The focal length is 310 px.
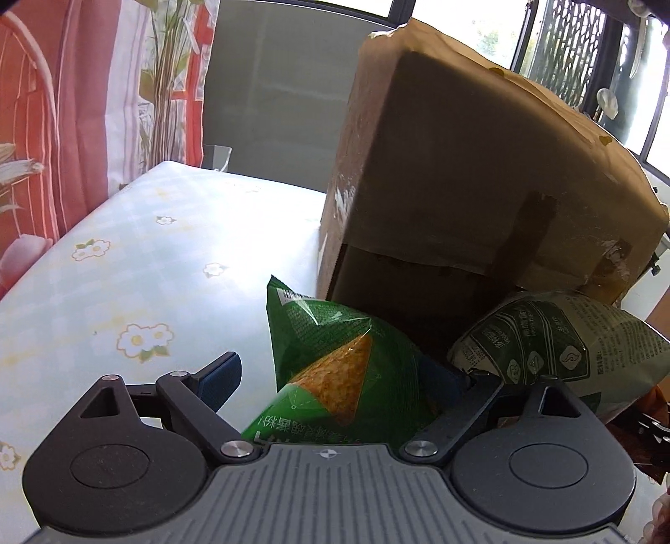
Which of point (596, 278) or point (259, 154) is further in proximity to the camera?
point (259, 154)

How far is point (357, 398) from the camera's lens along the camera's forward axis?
11.0cm

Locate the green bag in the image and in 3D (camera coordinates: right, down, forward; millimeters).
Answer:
(335, 367), at (2, 32, 115)

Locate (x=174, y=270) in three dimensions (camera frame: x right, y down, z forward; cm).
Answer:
(-14.4, -1.2, 26.7)

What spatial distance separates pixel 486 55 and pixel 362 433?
1.89m

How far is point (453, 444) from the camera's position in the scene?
0.201ft

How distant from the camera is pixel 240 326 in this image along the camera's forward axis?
0.782ft

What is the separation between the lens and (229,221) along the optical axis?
1.167ft

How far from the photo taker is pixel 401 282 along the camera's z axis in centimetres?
19.2

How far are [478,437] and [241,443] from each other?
0.05 m

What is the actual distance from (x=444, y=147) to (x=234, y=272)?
217 millimetres

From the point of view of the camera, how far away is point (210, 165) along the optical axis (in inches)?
38.44

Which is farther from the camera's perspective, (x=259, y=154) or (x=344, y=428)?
(x=259, y=154)

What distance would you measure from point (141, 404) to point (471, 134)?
17.9cm

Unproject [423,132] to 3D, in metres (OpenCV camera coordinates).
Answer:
(0.045, -0.073, 0.133)

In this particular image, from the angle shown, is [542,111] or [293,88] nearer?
[542,111]

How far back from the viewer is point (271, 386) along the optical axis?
8.03 inches

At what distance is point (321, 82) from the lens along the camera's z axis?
3.840 feet
